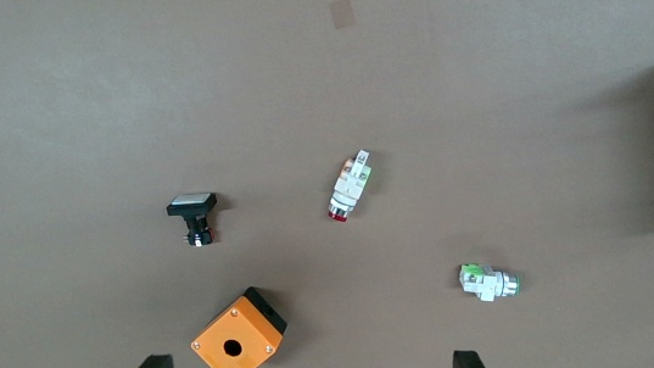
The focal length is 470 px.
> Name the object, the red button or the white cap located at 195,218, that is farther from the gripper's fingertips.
white cap
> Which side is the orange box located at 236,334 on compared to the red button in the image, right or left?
left
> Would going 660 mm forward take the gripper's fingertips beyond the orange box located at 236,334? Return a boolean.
True
